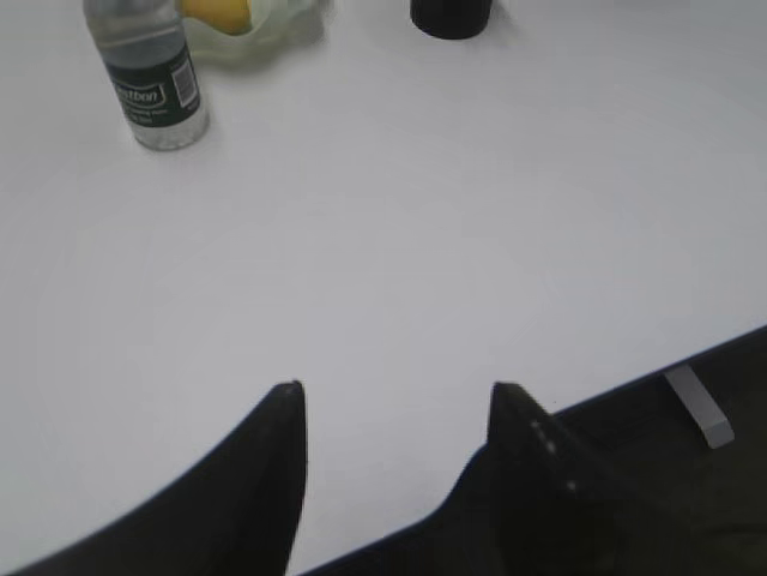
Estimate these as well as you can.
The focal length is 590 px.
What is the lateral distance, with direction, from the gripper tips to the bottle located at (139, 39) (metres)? 0.164 metres left, more or less.
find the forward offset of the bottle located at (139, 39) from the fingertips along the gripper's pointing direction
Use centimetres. 31.6 centimetres from the fingertips.
